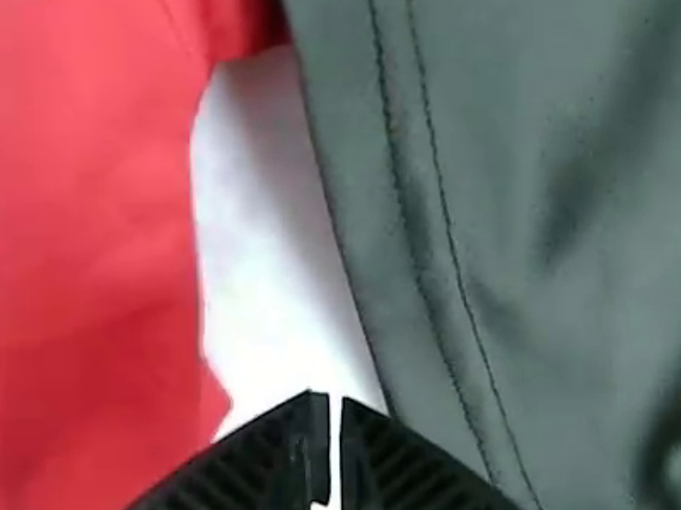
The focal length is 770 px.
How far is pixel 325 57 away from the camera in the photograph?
0.412ft

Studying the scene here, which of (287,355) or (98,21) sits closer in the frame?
(98,21)

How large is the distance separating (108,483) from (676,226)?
0.384 feet

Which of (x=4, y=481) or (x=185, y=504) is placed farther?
(x=4, y=481)

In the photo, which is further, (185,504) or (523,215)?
(523,215)

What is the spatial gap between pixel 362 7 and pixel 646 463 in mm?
105

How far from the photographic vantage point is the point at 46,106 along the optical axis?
0.121 m

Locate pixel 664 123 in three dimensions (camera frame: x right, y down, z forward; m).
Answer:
(0.058, -0.023, 0.138)

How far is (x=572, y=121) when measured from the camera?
0.136m

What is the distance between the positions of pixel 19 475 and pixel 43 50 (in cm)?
7.6

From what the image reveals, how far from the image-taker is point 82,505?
5.70 inches

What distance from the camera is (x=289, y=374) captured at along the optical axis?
0.159m

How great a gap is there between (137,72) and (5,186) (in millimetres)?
27

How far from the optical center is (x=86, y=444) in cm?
14.2

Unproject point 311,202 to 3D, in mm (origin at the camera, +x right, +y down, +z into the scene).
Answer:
(-6, -10, 152)

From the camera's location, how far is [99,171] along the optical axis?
12.5cm

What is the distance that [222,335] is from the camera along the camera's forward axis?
159mm

